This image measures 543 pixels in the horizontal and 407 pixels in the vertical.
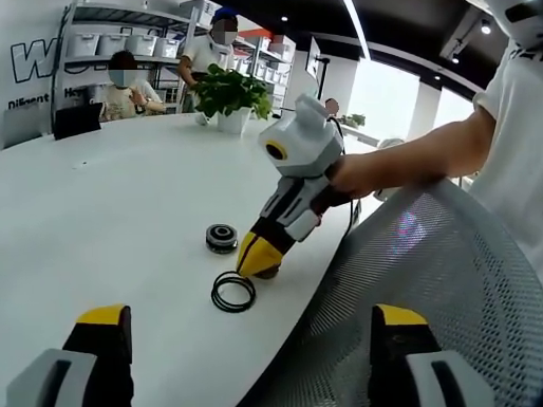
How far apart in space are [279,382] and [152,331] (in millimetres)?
125

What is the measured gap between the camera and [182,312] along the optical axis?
0.19 metres

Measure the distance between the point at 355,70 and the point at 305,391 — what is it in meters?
6.11

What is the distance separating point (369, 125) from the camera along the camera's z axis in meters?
4.94

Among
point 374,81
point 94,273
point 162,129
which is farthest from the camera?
point 374,81

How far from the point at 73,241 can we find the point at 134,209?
0.390 feet

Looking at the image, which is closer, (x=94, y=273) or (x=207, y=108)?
(x=94, y=273)

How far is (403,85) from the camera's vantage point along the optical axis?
423.9 centimetres

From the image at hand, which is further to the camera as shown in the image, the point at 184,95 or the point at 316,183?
the point at 184,95

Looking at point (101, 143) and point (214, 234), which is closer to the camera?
point (214, 234)

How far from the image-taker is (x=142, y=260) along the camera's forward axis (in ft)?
0.75

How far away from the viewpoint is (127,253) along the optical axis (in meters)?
0.23

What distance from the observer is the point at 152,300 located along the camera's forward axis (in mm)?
188

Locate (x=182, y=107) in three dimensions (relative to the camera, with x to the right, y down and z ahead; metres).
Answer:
(-1.057, -1.164, 2.353)

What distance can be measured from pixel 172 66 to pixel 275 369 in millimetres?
3289

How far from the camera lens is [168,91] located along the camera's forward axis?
2503mm

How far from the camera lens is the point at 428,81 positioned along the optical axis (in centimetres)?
388.5

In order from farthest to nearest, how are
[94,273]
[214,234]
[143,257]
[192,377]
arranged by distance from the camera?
[214,234], [143,257], [94,273], [192,377]

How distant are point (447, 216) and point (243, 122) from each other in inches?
34.40

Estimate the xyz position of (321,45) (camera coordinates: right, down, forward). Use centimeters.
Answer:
(136.6, -411.5, 468.2)

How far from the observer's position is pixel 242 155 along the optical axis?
66.8 cm

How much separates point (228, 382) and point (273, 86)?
4.76 metres

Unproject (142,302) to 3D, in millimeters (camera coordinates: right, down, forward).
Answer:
(-129, 100, 180)
